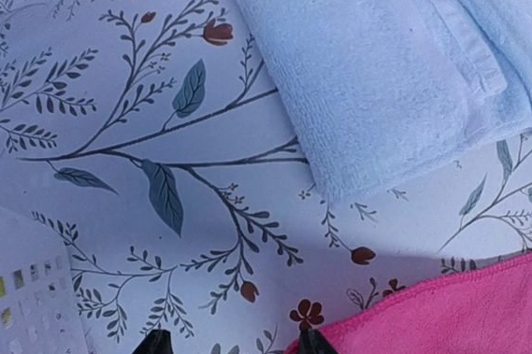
Input: Where would you grab the white perforated plastic basket at 32,330, its right or left side, to pull it out toward the nearest side edge of the image?
Options: right | left
Output: left
Input: If I poke the light-blue towel at 391,80 on its right side, will it slide toward the centre of the photo?
Options: no | yes
Output: yes
